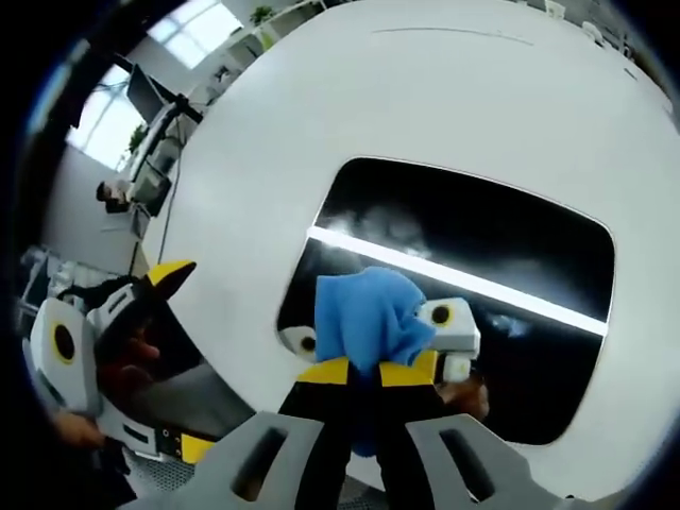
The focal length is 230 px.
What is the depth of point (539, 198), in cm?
11.1
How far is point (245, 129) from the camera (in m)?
0.281
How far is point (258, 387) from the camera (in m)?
0.160
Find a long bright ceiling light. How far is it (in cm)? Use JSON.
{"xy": [338, 239], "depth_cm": 16.0}
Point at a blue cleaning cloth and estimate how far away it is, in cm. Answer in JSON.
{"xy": [367, 323], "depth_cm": 10.1}
